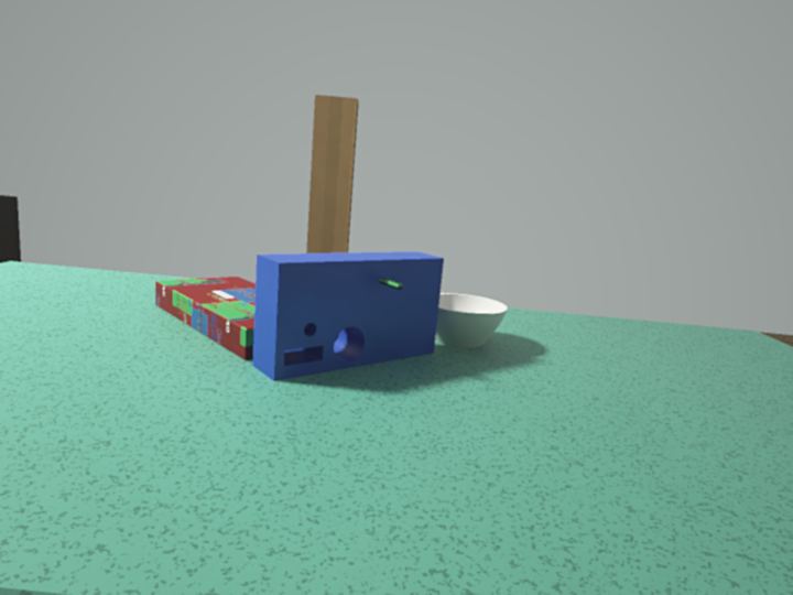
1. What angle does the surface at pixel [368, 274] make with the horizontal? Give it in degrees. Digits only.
90
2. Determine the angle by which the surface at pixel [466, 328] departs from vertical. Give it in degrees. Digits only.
25
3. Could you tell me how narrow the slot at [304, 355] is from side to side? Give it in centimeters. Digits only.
1.1
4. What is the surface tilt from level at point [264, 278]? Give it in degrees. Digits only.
90
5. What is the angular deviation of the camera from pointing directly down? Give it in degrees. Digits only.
78
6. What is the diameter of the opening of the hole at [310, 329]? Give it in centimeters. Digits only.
1.0
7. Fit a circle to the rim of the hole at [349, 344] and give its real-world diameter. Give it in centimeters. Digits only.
2.8
